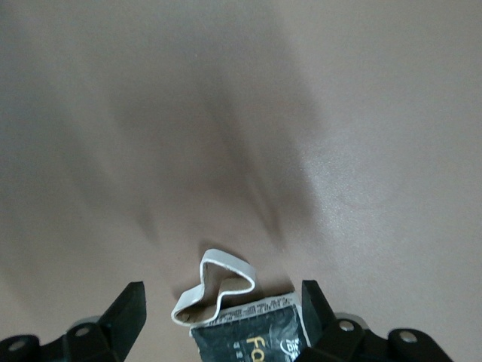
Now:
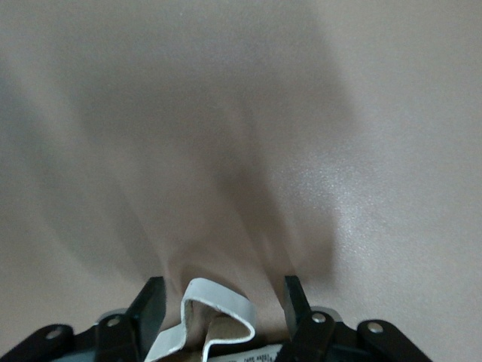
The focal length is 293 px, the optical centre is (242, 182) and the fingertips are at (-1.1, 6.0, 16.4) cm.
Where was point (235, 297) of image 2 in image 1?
[239, 261]
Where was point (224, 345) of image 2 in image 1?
[232, 296]
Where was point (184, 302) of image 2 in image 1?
[202, 265]
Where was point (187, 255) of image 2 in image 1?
[202, 231]
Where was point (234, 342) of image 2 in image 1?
[240, 292]
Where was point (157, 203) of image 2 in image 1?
[178, 191]
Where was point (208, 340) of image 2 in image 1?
[221, 292]
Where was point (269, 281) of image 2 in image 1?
[266, 250]
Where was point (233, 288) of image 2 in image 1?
[238, 256]
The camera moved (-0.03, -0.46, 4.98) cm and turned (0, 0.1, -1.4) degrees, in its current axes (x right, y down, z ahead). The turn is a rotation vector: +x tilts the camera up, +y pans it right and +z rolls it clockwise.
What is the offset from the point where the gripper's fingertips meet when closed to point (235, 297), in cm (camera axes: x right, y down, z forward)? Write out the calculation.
Match in image 1: (239, 261)
Lens distortion: small
With the camera's turn undone = (239, 261) rotated by (0, -0.1, 1.4) degrees = (237, 261)
Disparity in y = 261 - 297 = -36 px
Pixels from centre = 261 - 182 = 79 px
Depth = (focal length * move down - pixels from centre * move ahead) / disparity = (293 * (-0.46) - 79 * 4.98) / (-36) = (-134.78 - 393.42) / (-36) = -528.2 / (-36) = 14.7 cm
Right of the camera = (x - centre x) * depth / focal length = (235 - 242) * 14.7 / 293 = -0.4 cm
Down from the camera = (y - centre y) * depth / focal length = (297 - 182) * 14.7 / 293 = 5.8 cm
Offset = (right, down, depth) - fingertips = (-0.4, 5.8, 14.7) - (-1.1, 6.0, 16.4) = (0.7, -0.2, -1.7) cm
Between the fingers? yes
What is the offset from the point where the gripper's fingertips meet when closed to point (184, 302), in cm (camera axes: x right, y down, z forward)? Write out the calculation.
Match in image 1: (202, 265)
Lens distortion: small
With the camera's turn undone = (202, 265) rotated by (0, -0.1, 1.4) degrees = (199, 264)
Disparity in y = 264 - 302 = -38 px
Pixels from centre = 264 - 182 = 82 px
Depth = (focal length * move down - pixels from centre * move ahead) / disparity = (293 * (-0.46) - 82 * 4.98) / (-38) = (-134.78 - 408.36) / (-38) = -543.14 / (-38) = 14.3 cm
Right of the camera = (x - centre x) * depth / focal length = (184 - 242) * 14.3 / 293 = -2.8 cm
Down from the camera = (y - centre y) * depth / focal length = (302 - 182) * 14.3 / 293 = 5.9 cm
Offset = (right, down, depth) - fingertips = (-2.8, 5.9, 14.3) - (-1.1, 6.0, 16.4) = (-1.7, -0.1, -2.1) cm
Between the fingers? yes
